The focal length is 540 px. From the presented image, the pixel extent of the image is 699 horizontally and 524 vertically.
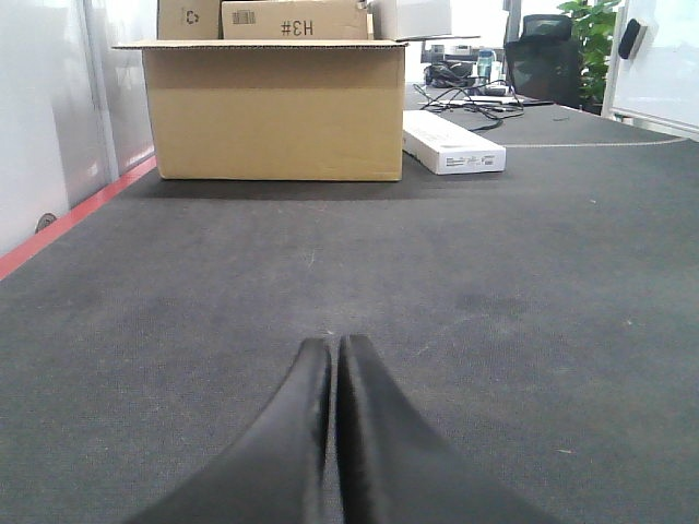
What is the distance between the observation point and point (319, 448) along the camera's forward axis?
2.94 inches

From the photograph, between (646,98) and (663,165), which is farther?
(646,98)

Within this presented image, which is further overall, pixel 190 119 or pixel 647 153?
pixel 647 153

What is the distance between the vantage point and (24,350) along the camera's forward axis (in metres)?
0.470

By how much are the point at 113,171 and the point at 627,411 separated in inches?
39.44

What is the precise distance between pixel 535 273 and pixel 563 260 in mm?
58

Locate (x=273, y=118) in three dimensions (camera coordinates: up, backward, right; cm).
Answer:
(21.4, -96.8, -11.8)

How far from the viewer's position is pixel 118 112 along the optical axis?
113.0cm

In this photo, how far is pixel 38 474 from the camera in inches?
13.29

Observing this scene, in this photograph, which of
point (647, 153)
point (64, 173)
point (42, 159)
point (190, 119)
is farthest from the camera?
point (647, 153)

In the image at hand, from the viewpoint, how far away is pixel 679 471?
1.104ft

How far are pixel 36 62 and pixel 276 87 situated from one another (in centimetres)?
37.1

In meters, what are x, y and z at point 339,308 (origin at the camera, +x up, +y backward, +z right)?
(-0.070, -0.540, 0.000)

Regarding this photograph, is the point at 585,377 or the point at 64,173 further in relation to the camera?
the point at 64,173

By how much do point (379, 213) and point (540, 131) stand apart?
0.892 meters

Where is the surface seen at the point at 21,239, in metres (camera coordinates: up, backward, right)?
(-0.002, -0.769, -0.450)

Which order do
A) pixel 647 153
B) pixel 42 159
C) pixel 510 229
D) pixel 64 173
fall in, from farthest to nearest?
pixel 647 153 > pixel 64 173 > pixel 42 159 > pixel 510 229

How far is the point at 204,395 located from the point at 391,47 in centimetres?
66.0

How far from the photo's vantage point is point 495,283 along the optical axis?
591 mm

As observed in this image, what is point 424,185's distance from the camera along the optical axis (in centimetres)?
98.9

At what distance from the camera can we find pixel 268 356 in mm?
459

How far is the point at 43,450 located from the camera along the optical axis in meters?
0.356

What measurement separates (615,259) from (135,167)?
3.144 ft
